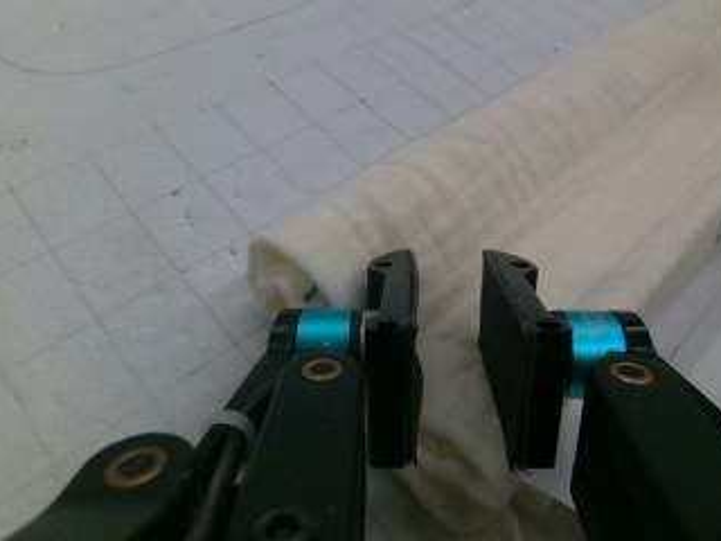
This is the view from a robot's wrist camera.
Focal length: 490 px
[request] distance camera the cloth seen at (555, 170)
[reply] I'd say 14.2 centimeters.
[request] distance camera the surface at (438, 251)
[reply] I'd say 11.3 centimeters.
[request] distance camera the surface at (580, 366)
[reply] I'd say 7.5 centimeters.
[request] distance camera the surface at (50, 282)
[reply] I'd say 11.9 centimeters.
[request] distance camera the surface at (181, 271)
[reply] I'd say 12.4 centimeters.
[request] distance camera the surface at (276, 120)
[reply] I'd say 15.6 centimeters.
